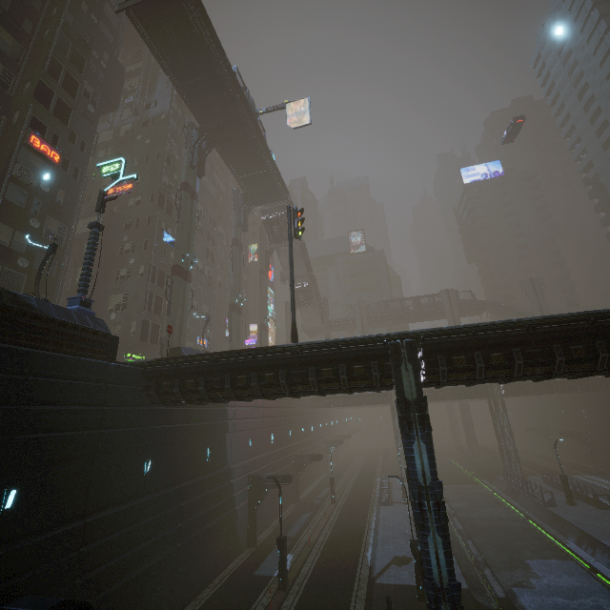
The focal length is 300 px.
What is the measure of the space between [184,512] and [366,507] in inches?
844

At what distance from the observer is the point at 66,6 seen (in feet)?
82.6

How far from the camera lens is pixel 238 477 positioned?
23656 millimetres

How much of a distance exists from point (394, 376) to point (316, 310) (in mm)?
46971

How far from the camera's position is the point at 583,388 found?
39375mm

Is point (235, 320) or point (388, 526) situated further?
point (235, 320)

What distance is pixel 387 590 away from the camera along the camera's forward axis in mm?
16672

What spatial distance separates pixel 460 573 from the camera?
707 inches

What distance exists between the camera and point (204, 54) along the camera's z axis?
2570cm

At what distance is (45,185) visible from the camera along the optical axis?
856 inches

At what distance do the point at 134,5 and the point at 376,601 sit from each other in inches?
1608

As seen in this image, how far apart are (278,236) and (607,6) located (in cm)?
6560

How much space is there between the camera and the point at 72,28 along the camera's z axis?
25.9 metres

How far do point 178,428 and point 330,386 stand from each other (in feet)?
32.5

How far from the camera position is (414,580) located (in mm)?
17453

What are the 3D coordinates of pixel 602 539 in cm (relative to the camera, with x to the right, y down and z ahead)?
(2068, 1631, 2117)

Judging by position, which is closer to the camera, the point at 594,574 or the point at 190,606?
the point at 190,606

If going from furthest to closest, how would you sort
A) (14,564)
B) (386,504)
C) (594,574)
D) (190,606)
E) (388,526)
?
(386,504) → (388,526) → (594,574) → (190,606) → (14,564)

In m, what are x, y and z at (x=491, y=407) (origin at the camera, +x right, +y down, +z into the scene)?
(26.59, 14.62, 43.53)

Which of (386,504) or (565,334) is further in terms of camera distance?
(386,504)

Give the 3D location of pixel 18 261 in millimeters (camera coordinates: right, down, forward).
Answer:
(-18238, -2762, 19422)

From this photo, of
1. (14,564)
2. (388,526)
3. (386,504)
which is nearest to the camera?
(14,564)

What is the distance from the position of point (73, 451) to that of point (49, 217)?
20.2 m
